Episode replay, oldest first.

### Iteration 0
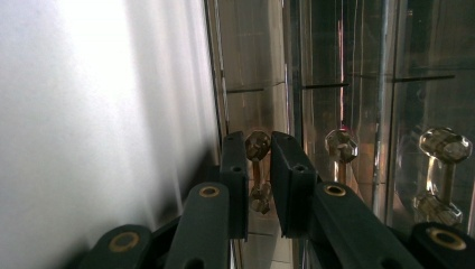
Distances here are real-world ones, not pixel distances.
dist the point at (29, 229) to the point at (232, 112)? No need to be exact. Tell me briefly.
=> Just about 72 mm.

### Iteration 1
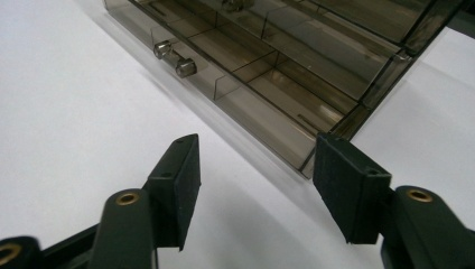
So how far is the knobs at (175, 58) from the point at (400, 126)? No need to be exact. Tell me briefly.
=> Around 172 mm.
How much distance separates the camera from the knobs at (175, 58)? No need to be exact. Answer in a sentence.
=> It's roughly 163 mm from the lens.
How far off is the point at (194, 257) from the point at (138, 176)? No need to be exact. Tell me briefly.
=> About 50 mm.
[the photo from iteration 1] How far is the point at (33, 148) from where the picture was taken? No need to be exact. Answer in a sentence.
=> It's 129 mm away.
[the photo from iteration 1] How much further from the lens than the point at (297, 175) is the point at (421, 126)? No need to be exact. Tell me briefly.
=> 44 mm, approximately.

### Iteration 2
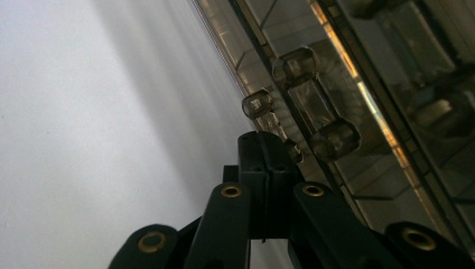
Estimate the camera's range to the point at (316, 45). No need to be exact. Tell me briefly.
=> Roughly 72 mm from the viewpoint.
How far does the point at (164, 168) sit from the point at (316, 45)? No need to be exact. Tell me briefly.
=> Somewhere around 81 mm.
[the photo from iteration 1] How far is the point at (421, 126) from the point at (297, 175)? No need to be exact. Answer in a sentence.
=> It comes to 119 mm.
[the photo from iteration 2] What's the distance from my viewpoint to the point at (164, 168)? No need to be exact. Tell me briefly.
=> Close to 111 mm.
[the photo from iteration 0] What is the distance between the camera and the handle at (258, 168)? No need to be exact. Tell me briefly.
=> About 94 mm from the camera.
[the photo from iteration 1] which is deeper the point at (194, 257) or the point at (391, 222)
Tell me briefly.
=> Probably the point at (194, 257).
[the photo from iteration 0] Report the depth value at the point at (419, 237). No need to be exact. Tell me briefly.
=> About 52 mm from the camera.
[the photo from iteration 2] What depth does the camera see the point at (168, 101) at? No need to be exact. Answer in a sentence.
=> It's about 118 mm away.
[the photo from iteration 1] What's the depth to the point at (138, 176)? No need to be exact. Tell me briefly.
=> About 128 mm.
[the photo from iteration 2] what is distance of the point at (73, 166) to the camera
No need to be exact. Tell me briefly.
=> Depth: 103 mm.
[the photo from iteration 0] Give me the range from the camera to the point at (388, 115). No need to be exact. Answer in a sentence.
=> Its depth is about 94 mm.
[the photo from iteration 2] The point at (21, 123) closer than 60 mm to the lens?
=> no
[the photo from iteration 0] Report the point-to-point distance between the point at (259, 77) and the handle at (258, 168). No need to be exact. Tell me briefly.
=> 39 mm
